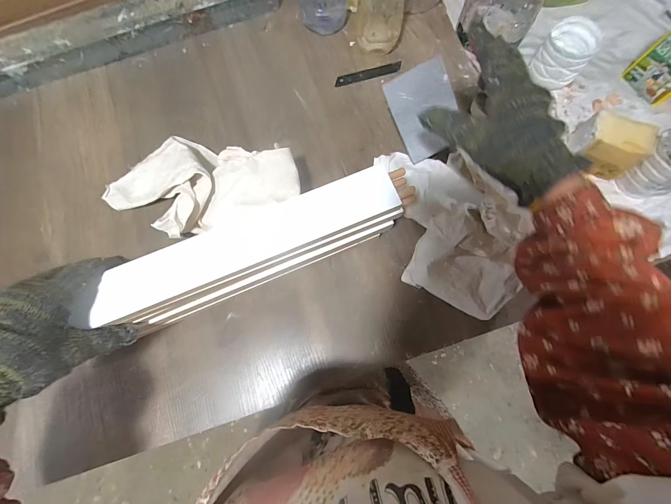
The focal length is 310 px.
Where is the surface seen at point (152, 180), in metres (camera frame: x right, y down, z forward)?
(-0.231, -0.090, 0.389)

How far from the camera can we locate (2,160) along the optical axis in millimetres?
422

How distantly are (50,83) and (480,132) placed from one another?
1.921ft

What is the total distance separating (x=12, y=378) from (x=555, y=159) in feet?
1.40

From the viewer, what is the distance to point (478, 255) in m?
0.35

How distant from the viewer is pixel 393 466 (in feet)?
0.66

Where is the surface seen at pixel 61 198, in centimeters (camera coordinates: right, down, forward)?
(-36.6, -7.2, 41.2)

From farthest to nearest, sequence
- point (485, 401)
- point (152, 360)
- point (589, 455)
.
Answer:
point (485, 401) → point (152, 360) → point (589, 455)

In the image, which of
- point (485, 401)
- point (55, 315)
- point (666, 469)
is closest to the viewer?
point (666, 469)

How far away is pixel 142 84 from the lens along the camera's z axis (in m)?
0.44

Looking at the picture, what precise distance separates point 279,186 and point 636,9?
1.897 ft

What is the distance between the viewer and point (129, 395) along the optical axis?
0.36m

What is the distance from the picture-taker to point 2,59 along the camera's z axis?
1.371 ft

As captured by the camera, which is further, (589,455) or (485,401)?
(485,401)

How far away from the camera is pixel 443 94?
348mm

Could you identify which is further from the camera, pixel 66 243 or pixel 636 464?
pixel 66 243

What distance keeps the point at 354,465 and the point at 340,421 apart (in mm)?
35

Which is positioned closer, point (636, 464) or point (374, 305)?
point (636, 464)

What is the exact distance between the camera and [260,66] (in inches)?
17.56

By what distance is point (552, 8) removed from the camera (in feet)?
1.53

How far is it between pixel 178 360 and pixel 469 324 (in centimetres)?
34.7

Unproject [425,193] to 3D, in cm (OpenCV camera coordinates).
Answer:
(10.9, -7.1, 37.5)

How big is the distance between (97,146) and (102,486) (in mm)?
1298
